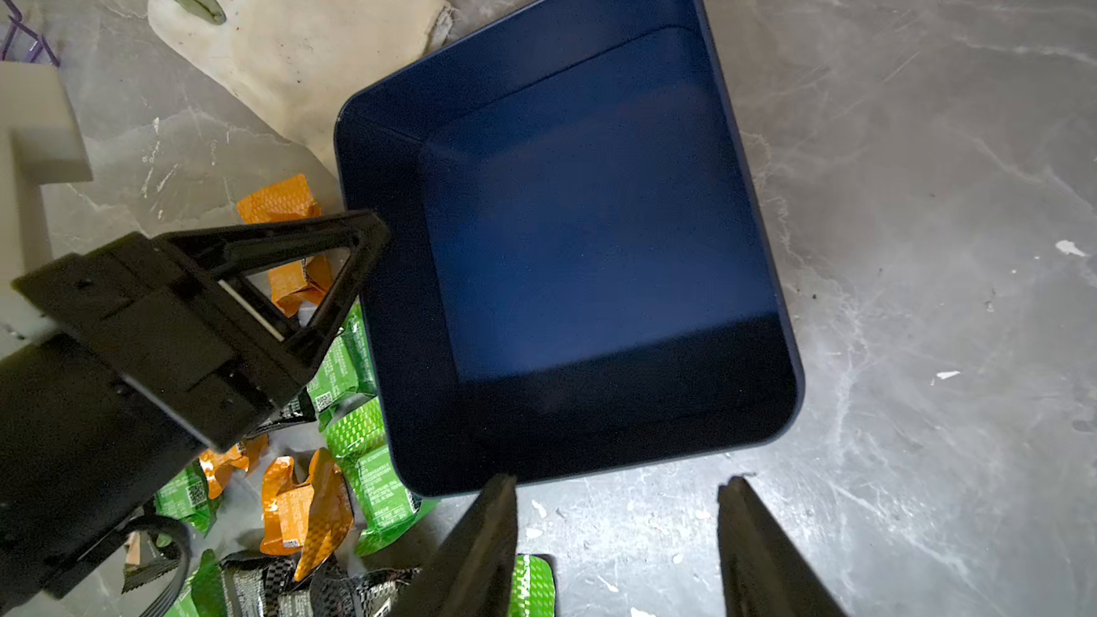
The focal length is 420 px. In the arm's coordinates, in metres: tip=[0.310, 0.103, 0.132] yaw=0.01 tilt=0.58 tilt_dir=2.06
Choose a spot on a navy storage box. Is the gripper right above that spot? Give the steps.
Navy storage box: at (578, 315)
Where the gripper would land: (678, 376)
Gap right in the image ~ -0.055 m
Gap up in the image ~ 0.028 m
Image right, in the arm's axes = (cos(yaw), sin(yaw)) = (cos(0.01), sin(0.01)) = (1.000, 0.010)
Image up, in the arm's axes = (-sin(yaw), cos(yaw)) = (-0.010, 1.000)
Move = gap right * image right + gap up * image up = -0.055 * (1.000, 0.010) + 0.028 * (-0.010, 1.000) = (-0.055, 0.027) m
New position = tip + move = (0.310, 0.103) + (-0.055, 0.027) = (0.255, 0.130) m
Length of the move = sqrt((-0.055)**2 + 0.027**2) = 0.061 m
Lined up (within 0.02 m)? 0.061 >= 0.02, so no
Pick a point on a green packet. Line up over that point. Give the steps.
Green packet: at (392, 507)
Where the gripper would land: (678, 376)
Gap right in the image ~ -0.171 m
Gap up in the image ~ -0.083 m
Image right, in the arm's axes = (cos(yaw), sin(yaw)) = (cos(0.01), sin(0.01)) = (1.000, 0.010)
Image up, in the arm's axes = (-sin(yaw), cos(yaw)) = (-0.010, 1.000)
Move = gap right * image right + gap up * image up = -0.171 * (1.000, 0.010) + (-0.083) * (-0.010, 1.000) = (-0.170, -0.085) m
New position = tip + move = (0.310, 0.103) + (-0.170, -0.085) = (0.140, 0.018) m
Length of the move = sqrt((-0.170)**2 + (-0.085)**2) = 0.190 m
Lined up before the move (within 0.02 m)? 0.190 >= 0.02, so no
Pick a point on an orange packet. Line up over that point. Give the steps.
Orange packet: at (304, 510)
Where the gripper would land: (678, 376)
Gap right in the image ~ -0.234 m
Gap up in the image ~ -0.092 m
Image right, in the arm's axes = (cos(yaw), sin(yaw)) = (cos(0.01), sin(0.01)) = (1.000, 0.010)
Image up, in the arm's axes = (-sin(yaw), cos(yaw)) = (-0.010, 1.000)
Move = gap right * image right + gap up * image up = -0.234 * (1.000, 0.010) + (-0.092) * (-0.010, 1.000) = (-0.233, -0.094) m
New position = tip + move = (0.310, 0.103) + (-0.233, -0.094) = (0.077, 0.009) m
Length of the move = sqrt((-0.233)**2 + (-0.094)**2) = 0.251 m
Lined up before the move (within 0.02 m)? 0.251 >= 0.02, so no
